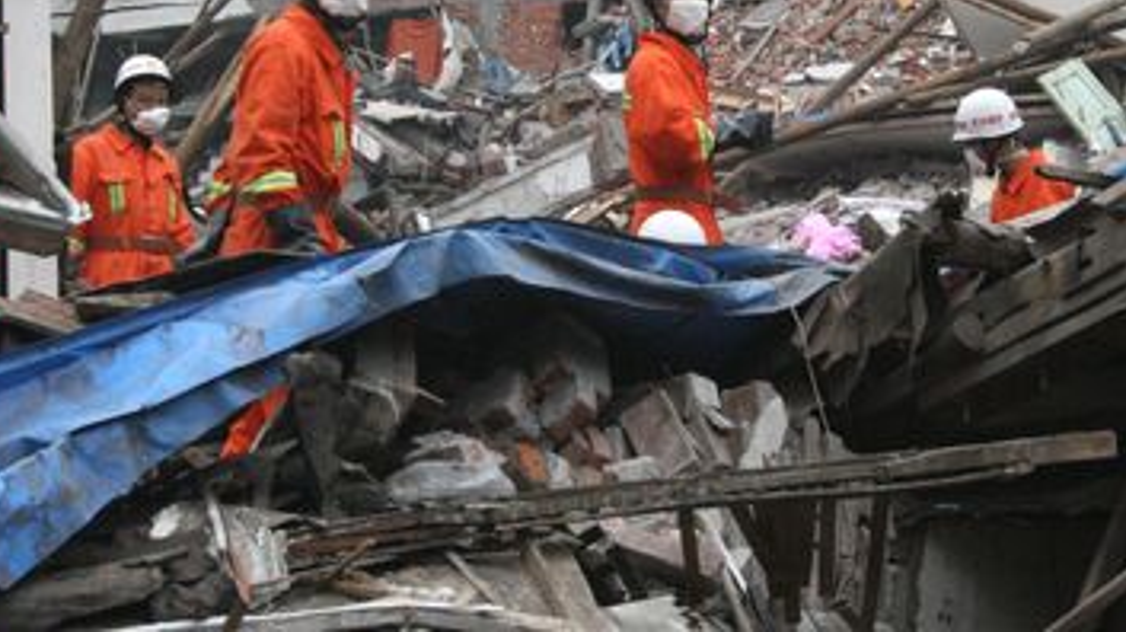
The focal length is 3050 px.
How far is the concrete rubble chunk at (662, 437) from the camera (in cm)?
869.5
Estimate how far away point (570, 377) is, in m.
8.58
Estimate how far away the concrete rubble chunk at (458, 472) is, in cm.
803.1
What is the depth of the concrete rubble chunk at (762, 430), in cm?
917.2
